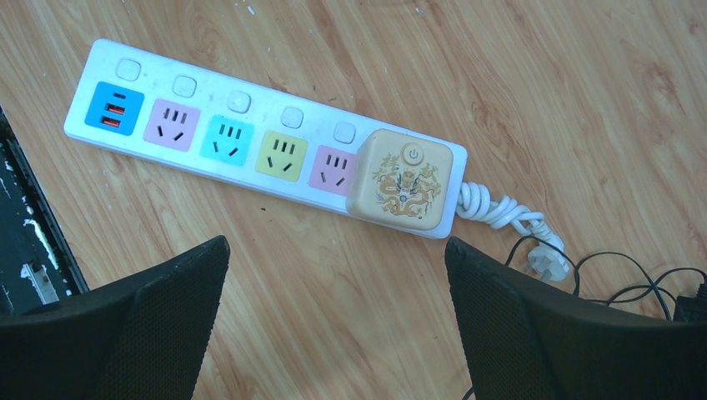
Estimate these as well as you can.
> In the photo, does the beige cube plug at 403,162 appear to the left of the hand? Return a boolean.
false
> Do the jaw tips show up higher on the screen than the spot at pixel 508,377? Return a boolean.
True.
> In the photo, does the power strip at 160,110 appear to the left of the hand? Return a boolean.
true
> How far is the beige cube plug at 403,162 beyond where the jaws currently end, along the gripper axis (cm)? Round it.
The approach-axis offset between the TCP and the beige cube plug at 403,162 is 8 cm.
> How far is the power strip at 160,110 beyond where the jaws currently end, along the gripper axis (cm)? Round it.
The gripper's remaining advance to be level with the power strip at 160,110 is 14 cm.
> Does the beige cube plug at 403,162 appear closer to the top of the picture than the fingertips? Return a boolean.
True.
